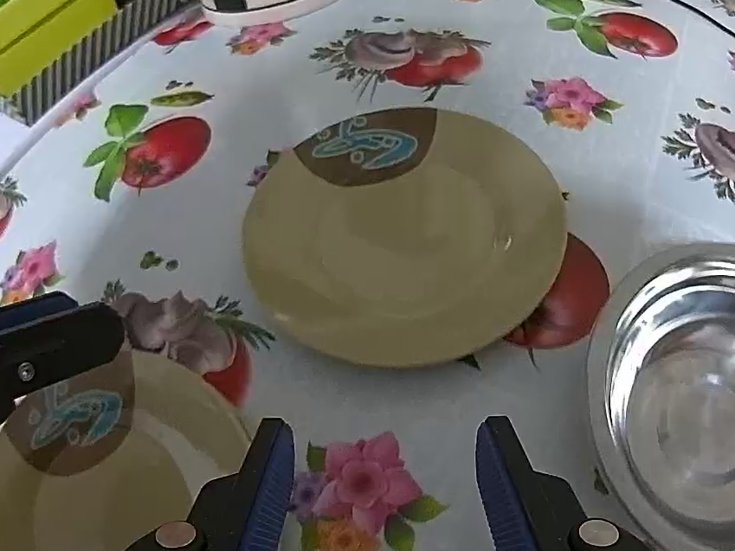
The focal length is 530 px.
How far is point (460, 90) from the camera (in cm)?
31.0
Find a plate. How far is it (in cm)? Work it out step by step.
Pixel: (407, 234)
Edges: (245, 264), (566, 211)
Size in pixels = sqrt((566 - 245)^2 + (264 - 211)^2) = 325 px
True size ≈ 14.7 cm
Depth = focal length * true size / size in pixels = 530 * 14.7 / 325 = 24.0 cm
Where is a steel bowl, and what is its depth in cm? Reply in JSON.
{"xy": [729, 379], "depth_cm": 18.9}
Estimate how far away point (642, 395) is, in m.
0.196
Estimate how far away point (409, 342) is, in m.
0.209
